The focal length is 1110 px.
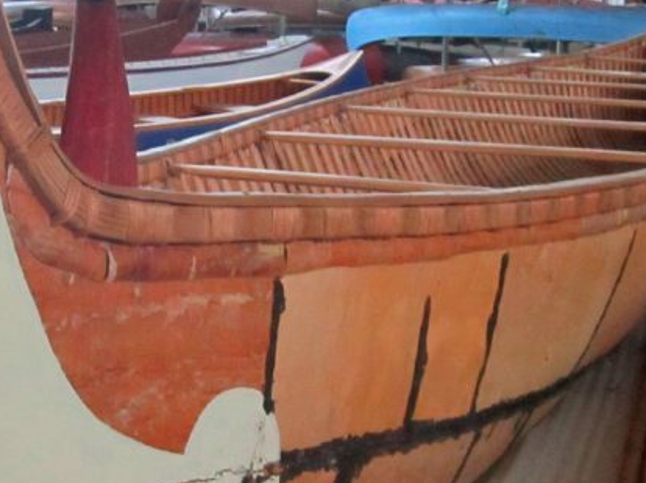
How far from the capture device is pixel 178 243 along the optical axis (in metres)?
1.00

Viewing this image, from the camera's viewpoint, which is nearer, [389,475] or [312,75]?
[389,475]

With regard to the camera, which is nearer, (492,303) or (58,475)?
(58,475)

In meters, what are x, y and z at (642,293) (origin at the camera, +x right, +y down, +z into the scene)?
(0.66, 0.11, 2.40)

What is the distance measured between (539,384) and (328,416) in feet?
2.56

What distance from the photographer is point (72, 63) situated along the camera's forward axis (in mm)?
1174

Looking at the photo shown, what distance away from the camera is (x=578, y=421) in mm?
2505

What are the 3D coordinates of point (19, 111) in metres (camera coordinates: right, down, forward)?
(-0.25, -0.11, 0.89)

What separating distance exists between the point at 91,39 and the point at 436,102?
7.27 ft

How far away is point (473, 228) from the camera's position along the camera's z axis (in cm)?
140

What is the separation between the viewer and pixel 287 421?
118 centimetres

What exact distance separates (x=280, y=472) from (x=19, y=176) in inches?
18.5

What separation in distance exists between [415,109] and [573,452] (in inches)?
41.0

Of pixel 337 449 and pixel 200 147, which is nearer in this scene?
pixel 337 449

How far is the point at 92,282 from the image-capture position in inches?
37.5

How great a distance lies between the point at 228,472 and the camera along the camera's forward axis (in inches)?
44.0

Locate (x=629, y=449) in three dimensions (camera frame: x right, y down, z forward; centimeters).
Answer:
(60, 41, 226)

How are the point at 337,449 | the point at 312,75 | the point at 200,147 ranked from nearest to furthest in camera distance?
1. the point at 337,449
2. the point at 200,147
3. the point at 312,75

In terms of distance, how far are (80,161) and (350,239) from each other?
29 centimetres

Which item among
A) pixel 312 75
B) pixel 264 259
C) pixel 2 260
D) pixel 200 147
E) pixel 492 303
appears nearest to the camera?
pixel 2 260

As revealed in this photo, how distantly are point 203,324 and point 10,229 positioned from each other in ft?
0.77

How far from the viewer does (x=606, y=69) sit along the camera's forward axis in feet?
13.8

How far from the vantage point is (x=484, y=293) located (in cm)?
151
